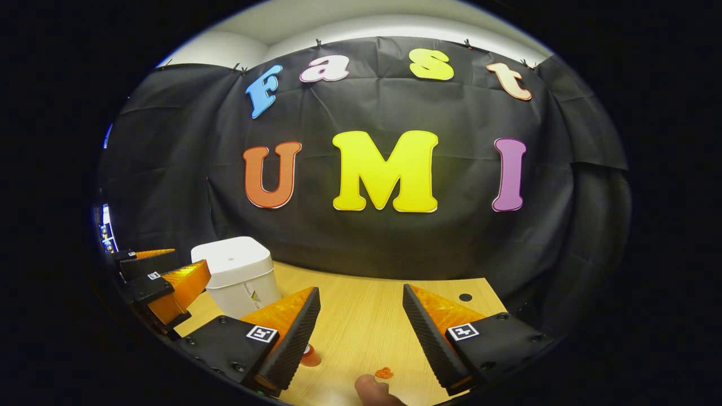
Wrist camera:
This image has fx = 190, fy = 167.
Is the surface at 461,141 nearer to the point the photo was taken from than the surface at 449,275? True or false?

true

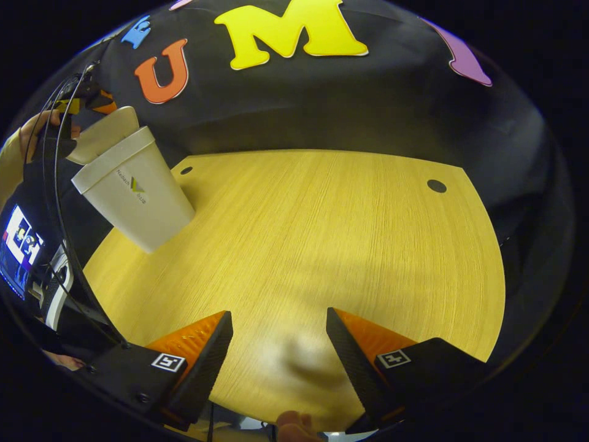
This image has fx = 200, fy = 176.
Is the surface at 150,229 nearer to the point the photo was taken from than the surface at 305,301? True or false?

false

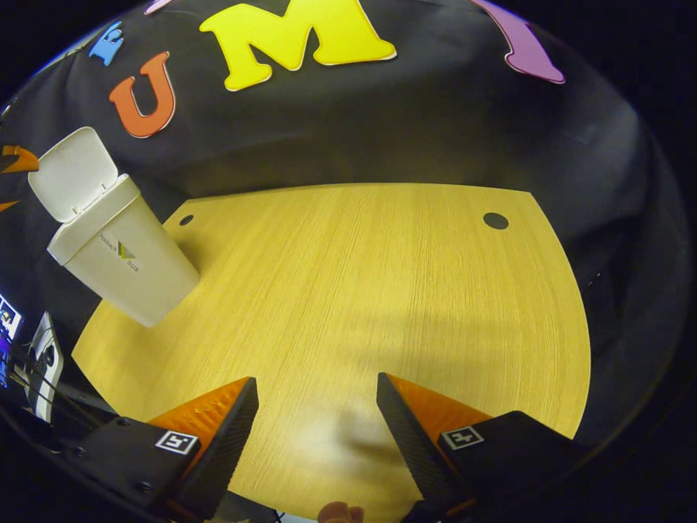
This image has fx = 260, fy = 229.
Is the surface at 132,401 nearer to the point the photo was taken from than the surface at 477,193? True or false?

true

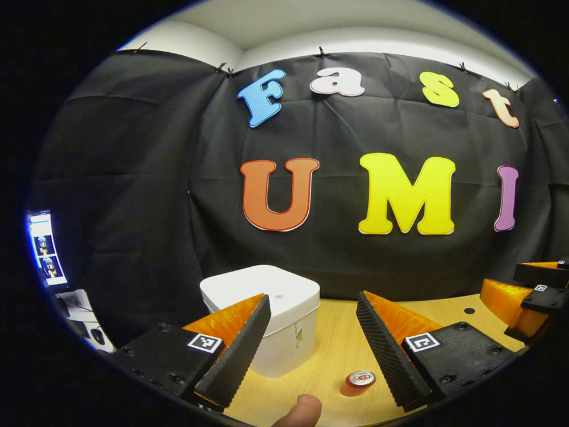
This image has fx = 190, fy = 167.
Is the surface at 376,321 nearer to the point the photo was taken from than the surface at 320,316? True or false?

true

